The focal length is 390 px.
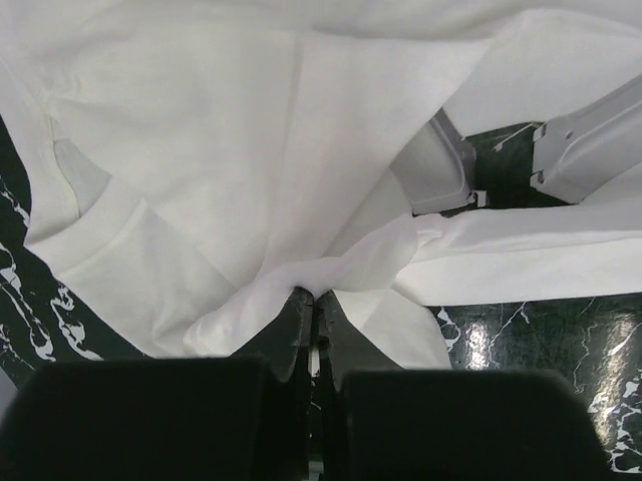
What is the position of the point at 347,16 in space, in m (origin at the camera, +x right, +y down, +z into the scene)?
(0.011, -0.098, 0.167)

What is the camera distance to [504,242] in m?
0.17

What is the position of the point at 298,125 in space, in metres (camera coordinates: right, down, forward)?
(-0.012, -0.059, 0.195)

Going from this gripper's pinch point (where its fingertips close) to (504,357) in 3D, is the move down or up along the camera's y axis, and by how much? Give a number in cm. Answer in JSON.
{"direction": "down", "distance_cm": 5.4}

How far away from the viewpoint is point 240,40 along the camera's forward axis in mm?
179

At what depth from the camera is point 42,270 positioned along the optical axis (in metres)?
0.28

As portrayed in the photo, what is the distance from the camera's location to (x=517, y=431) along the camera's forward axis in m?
0.03

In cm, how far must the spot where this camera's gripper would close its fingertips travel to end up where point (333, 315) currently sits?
4.2

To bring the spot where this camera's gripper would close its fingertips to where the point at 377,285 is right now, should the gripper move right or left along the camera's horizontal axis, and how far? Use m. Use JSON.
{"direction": "right", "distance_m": 0.026}

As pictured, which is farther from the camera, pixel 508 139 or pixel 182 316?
pixel 182 316

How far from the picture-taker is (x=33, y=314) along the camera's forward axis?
1.007 feet

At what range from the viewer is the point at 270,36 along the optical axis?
0.577 feet

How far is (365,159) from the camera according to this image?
197 mm

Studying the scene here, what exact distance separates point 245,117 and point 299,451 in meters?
0.17

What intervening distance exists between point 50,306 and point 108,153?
155 mm

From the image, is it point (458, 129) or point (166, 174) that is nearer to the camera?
point (458, 129)

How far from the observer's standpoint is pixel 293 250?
228 millimetres

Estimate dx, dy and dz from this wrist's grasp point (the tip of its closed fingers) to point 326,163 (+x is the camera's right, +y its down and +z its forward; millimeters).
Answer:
(4, -61, 53)

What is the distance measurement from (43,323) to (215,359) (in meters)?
0.35

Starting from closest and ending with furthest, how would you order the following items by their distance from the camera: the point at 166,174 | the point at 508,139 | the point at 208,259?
1. the point at 508,139
2. the point at 166,174
3. the point at 208,259

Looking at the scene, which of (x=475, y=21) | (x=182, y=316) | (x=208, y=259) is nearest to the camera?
(x=475, y=21)

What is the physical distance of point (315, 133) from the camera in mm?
195

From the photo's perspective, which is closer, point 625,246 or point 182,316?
point 625,246

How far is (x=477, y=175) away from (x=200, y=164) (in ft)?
0.49

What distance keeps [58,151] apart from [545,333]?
0.31 m

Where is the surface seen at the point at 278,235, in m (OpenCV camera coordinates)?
(-0.026, -0.005, 0.227)

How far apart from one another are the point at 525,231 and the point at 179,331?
0.23m
